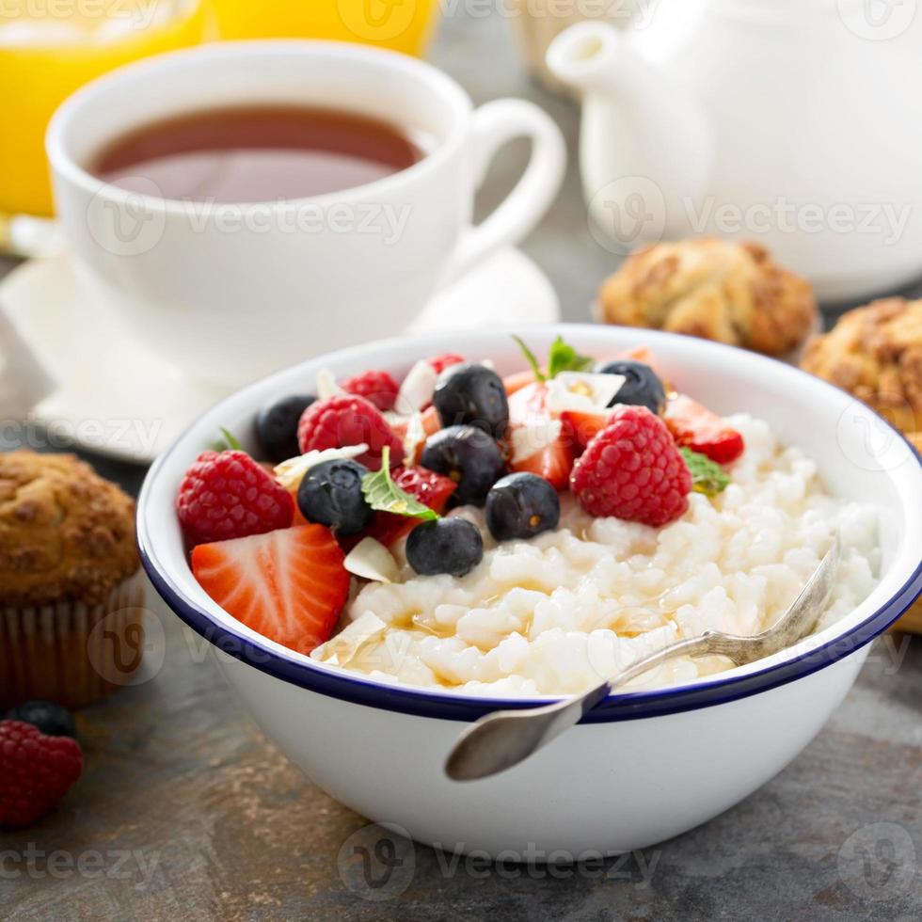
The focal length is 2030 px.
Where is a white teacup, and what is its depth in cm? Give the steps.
Location: (292, 245)
Edge pixels: (66, 233), (563, 169)
Size in pixels = sqrt((563 - 66)^2 + (233 - 169)^2) = 501 px
Real size ≈ 13.0 cm
Depth = focal length * real size / size in pixels = 2030 * 13.0 / 501 = 52.7 cm
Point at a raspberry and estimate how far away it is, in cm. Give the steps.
Location: (633, 471)
Edge pixels: (596, 435), (679, 516)
Size in pixels = sqrt((679 - 596)^2 + (516 - 435)^2) = 116 px
Real size ≈ 2.4 cm
Depth = focal length * real size / size in pixels = 2030 * 2.4 / 116 = 42.0 cm
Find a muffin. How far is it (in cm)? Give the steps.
Location: (712, 295)
Edge pixels: (607, 280), (816, 309)
Size in pixels = sqrt((816 - 607)^2 + (309 - 280)^2) = 211 px
Real size ≈ 5.8 cm
Depth = focal length * real size / size in pixels = 2030 * 5.8 / 211 = 55.8 cm
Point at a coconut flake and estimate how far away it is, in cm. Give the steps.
Location: (311, 460)
Edge pixels: (276, 477), (364, 444)
Size in pixels = sqrt((364 - 276)^2 + (477 - 444)^2) = 94 px
Real size ≈ 2.0 cm
Depth = focal length * real size / size in pixels = 2030 * 2.0 / 94 = 43.2 cm
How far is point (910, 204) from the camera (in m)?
0.580
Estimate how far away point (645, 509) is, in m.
0.411
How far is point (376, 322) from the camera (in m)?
0.534
